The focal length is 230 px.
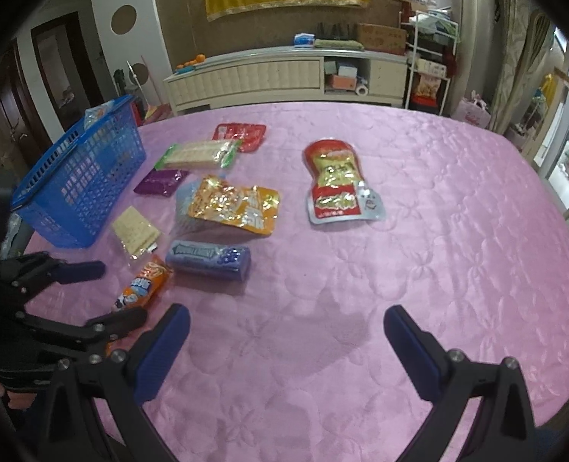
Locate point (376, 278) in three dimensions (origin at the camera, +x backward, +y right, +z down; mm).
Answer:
(-183, 78, 40)

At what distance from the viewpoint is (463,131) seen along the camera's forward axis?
35.1 cm

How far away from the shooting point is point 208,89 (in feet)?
4.36

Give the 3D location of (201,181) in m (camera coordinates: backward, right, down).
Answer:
(-0.238, -0.090, -0.054)

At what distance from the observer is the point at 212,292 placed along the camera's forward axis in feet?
0.61

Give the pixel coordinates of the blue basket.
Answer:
(81,179)

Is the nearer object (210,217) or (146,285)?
(146,285)

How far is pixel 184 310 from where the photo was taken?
3.88 inches

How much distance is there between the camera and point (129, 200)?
0.928 ft

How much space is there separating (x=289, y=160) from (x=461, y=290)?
254 millimetres

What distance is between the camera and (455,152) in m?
0.30

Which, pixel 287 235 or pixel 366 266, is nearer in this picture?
pixel 366 266

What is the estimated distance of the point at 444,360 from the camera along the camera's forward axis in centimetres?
5.8

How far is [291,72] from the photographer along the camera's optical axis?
4.067 ft

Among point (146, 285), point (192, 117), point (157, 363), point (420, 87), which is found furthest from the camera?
point (420, 87)

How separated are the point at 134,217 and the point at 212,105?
1532mm

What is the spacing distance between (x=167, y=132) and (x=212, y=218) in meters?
0.34

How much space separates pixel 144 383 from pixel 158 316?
0.443 ft
